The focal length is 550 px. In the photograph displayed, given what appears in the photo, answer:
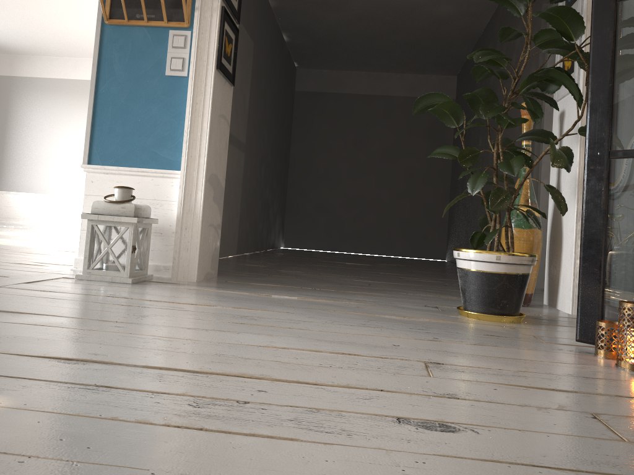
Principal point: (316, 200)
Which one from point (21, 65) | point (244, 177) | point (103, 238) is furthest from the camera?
point (21, 65)

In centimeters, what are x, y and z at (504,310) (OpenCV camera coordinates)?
(79, 46, 231)

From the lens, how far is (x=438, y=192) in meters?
8.82

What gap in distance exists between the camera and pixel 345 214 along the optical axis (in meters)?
8.93

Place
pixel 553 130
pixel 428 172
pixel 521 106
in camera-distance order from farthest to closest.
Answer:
pixel 428 172, pixel 553 130, pixel 521 106

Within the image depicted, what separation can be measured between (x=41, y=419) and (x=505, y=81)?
17.9 feet

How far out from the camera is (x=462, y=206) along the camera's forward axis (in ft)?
24.8

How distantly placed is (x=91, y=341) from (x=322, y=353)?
60cm

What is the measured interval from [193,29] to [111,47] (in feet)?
1.64

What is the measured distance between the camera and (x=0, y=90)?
9587 millimetres

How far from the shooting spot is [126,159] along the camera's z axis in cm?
305

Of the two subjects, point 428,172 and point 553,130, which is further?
point 428,172

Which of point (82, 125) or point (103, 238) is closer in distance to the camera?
point (103, 238)

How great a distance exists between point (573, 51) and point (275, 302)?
1.73 meters

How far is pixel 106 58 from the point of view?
3101 millimetres

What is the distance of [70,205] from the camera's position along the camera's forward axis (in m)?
9.35

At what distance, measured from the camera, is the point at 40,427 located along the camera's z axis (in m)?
0.82

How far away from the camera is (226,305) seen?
220cm

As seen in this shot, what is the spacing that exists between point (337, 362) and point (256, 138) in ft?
16.9

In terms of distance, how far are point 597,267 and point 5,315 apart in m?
1.92

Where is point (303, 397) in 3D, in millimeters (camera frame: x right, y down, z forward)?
(-27, 386, 1070)

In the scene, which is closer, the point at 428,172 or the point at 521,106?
the point at 521,106

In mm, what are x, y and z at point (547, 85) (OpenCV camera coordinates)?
(1002, -502, 2387)
